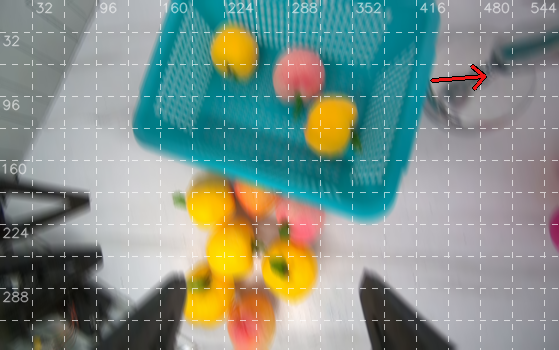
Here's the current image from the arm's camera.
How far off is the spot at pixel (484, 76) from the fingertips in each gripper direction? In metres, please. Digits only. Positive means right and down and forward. [0.298, -0.081, 0.246]
